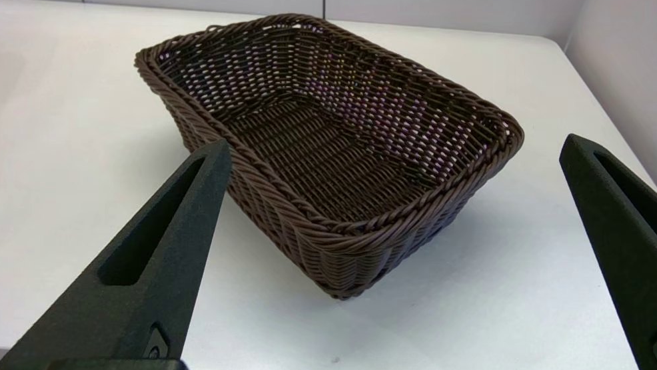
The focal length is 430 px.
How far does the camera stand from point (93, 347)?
69 millimetres

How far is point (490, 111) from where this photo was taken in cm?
30.5

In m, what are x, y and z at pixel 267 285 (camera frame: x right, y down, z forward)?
(-0.041, 0.068, 0.298)

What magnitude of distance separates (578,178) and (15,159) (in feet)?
1.494

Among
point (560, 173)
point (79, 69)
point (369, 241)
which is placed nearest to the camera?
point (369, 241)

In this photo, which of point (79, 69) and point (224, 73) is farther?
point (79, 69)

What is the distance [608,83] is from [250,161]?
531 millimetres

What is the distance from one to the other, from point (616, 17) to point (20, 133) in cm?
71.1

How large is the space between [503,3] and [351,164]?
428 mm

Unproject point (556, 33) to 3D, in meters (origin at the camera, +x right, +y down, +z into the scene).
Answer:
(0.361, -0.239, 0.647)

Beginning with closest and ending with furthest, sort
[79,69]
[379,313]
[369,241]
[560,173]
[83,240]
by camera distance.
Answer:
[369,241] → [379,313] → [83,240] → [560,173] → [79,69]

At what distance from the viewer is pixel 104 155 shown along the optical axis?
0.407m

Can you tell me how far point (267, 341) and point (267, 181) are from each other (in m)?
0.099

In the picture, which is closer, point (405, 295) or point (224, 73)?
point (405, 295)

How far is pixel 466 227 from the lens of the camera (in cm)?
33.8

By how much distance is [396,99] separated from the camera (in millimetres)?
373

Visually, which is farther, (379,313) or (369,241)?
(379,313)

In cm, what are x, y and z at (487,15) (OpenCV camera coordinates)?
(24.6, -26.3, 64.0)

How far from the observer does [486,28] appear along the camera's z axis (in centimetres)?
65.3

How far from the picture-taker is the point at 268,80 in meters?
0.460

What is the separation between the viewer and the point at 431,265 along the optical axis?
310mm

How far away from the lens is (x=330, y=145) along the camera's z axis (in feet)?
1.337

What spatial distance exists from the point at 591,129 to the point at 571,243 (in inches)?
7.37
